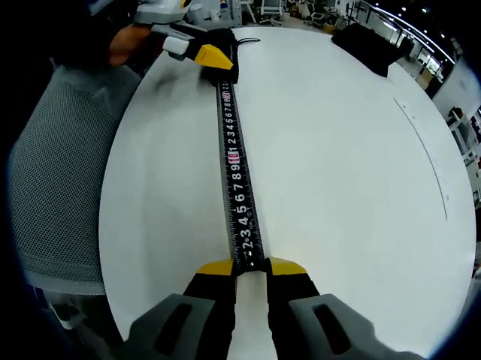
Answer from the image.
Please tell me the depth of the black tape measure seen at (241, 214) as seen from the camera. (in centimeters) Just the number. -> 12.6
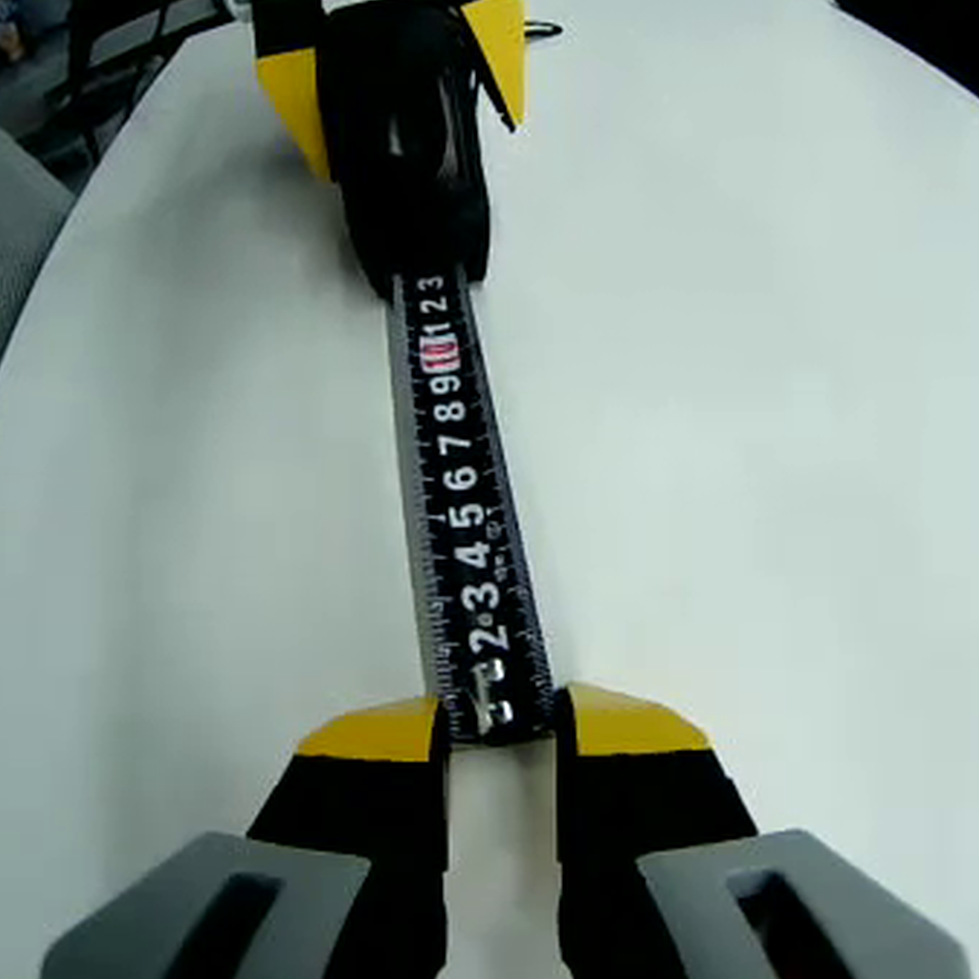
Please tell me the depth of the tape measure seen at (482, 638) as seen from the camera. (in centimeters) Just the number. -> 12.1
